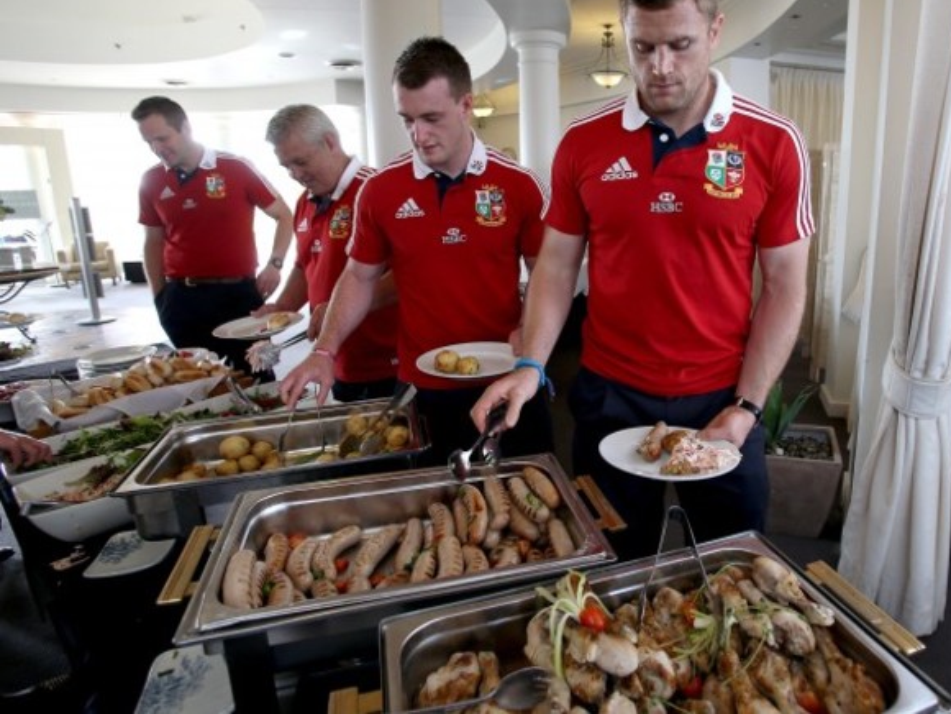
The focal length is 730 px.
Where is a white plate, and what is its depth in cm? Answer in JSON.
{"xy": [653, 470], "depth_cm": 103.1}
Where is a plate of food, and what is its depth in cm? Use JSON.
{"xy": [668, 453], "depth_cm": 108.0}
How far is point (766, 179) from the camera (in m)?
1.203
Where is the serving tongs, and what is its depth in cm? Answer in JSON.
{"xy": [691, 542], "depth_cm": 86.8}
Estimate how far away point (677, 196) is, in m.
1.204
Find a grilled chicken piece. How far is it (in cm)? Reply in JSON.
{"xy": [787, 590], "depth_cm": 82.9}
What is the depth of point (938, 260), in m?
1.575
